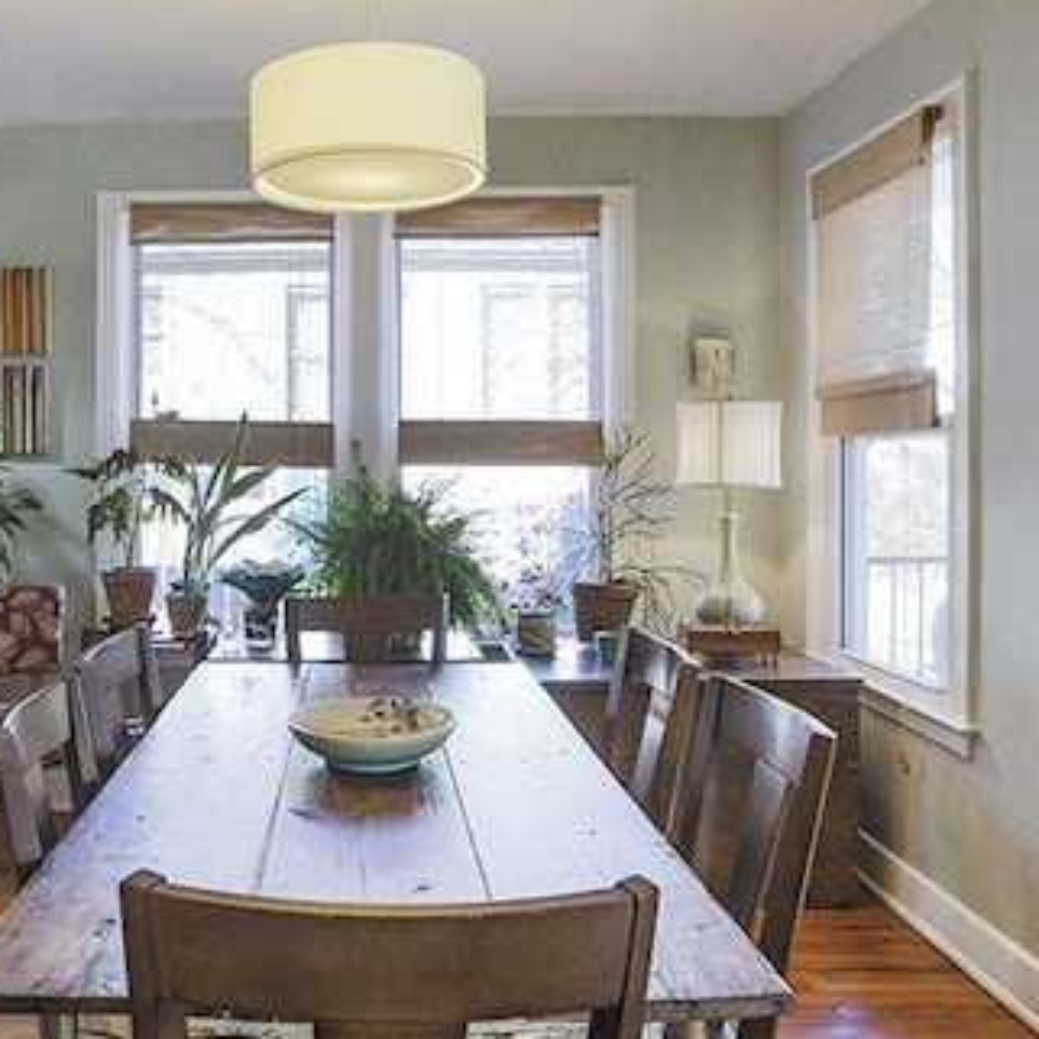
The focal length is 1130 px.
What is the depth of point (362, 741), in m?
1.77
